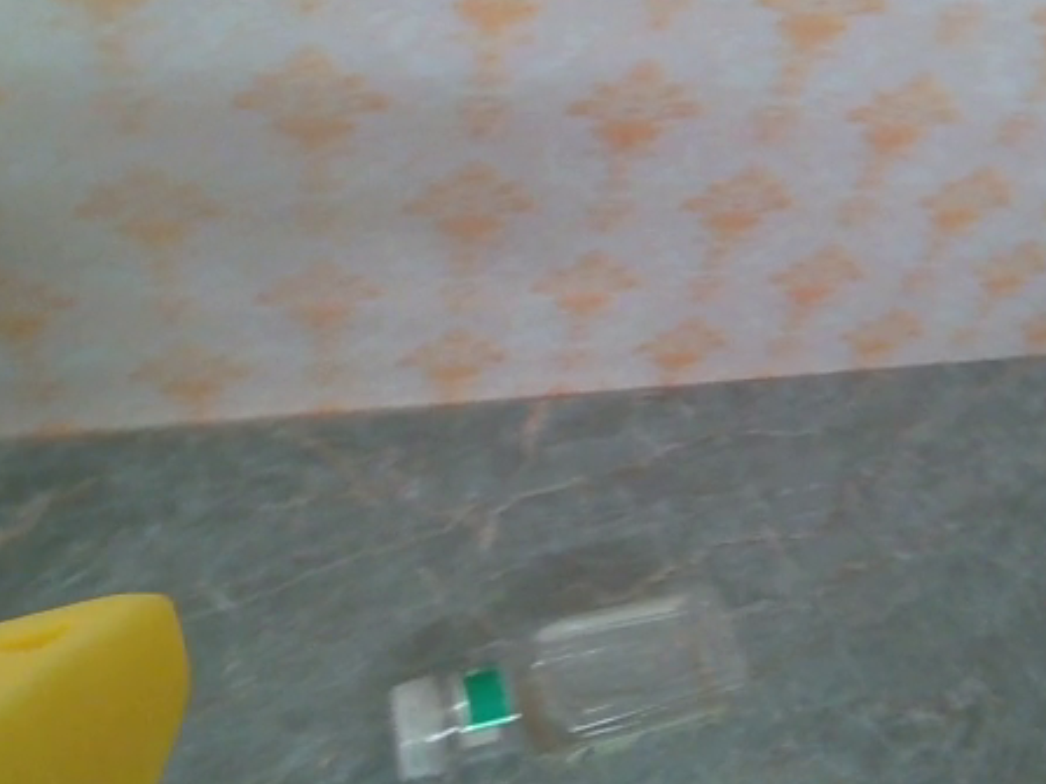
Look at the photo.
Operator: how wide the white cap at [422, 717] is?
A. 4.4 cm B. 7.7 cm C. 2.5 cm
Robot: C
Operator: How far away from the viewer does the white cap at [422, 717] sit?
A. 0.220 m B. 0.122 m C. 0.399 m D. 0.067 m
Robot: C
